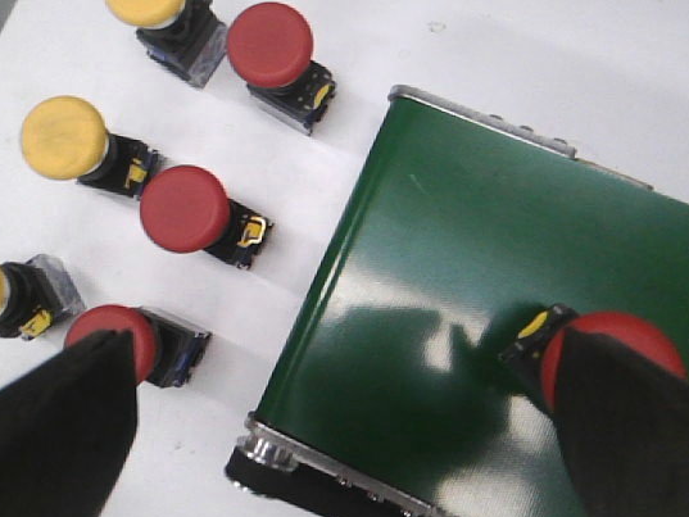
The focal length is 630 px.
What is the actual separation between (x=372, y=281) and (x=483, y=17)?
0.172 meters

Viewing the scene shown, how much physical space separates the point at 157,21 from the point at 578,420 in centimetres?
24.9

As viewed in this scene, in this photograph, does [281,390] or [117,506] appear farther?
[117,506]

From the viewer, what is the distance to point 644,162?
31.8cm

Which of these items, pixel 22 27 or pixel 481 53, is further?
pixel 22 27

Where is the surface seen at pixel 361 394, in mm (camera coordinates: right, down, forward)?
(7, 54, 252)

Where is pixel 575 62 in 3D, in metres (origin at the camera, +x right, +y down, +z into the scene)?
(0.121, -0.103, 0.327)

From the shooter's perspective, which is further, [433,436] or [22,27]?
[22,27]

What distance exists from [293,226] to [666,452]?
0.874 ft

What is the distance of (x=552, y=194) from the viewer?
0.251m

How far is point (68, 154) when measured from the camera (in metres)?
0.270

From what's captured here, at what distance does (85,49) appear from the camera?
355 millimetres

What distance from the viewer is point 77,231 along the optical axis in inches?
13.56

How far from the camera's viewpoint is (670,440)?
7.7cm

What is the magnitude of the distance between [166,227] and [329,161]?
10.6 centimetres

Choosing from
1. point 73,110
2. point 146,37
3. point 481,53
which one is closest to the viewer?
point 73,110

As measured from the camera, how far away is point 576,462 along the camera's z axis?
10.0 cm

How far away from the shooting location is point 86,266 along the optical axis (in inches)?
13.46

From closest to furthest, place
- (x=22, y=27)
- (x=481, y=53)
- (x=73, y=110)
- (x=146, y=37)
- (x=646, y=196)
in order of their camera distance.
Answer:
(x=646, y=196)
(x=73, y=110)
(x=146, y=37)
(x=481, y=53)
(x=22, y=27)

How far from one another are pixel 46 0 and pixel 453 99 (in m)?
0.241

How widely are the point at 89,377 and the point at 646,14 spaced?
13.34 inches

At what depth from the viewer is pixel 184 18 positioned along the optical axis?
294mm

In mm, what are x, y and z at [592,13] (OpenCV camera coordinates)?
(131, -130, 328)
